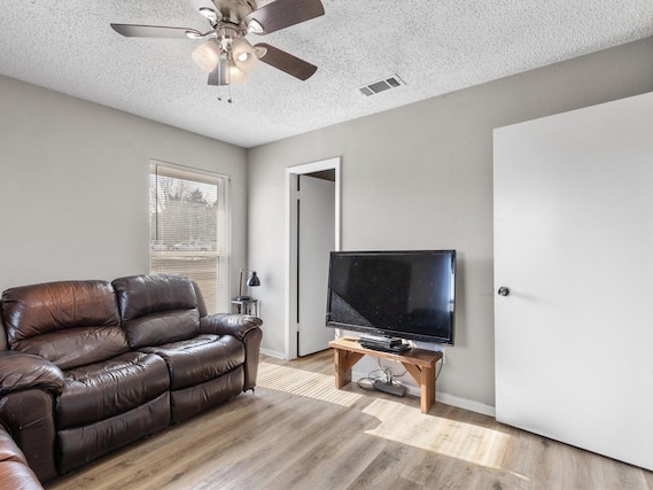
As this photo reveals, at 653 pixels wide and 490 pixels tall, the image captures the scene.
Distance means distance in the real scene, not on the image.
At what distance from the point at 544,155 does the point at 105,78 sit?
10.6 ft

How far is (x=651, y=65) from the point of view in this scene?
2.15 metres

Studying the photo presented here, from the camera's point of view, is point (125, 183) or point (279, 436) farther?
point (125, 183)

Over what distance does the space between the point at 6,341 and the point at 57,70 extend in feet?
6.29

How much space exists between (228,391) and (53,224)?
1995mm

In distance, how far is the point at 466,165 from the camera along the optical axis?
2835mm

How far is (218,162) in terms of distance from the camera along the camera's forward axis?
4257mm

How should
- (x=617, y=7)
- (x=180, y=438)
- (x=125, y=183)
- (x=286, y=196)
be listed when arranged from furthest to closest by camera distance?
(x=286, y=196) > (x=125, y=183) > (x=180, y=438) > (x=617, y=7)

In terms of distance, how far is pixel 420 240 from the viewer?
122 inches

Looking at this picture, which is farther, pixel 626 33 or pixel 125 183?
pixel 125 183

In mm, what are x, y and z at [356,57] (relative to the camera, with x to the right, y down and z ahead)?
(207, -1277, 2402)

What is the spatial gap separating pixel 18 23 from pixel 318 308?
11.6 feet

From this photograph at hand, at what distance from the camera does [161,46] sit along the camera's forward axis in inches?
90.1

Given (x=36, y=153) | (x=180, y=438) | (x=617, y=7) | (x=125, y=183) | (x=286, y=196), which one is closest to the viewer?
(x=617, y=7)

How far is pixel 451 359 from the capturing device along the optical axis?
2.88 metres

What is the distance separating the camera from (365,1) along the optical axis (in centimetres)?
185

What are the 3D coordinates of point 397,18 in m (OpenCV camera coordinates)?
(0.41, -1.28, 1.99)

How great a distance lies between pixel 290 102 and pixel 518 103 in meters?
1.84

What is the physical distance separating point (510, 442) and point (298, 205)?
119 inches

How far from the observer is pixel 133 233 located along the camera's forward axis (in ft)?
11.5

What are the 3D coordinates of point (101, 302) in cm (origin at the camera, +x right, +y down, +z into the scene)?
(-175, 45, 280)

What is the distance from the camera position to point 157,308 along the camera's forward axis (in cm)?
310

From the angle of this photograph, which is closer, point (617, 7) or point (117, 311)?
point (617, 7)
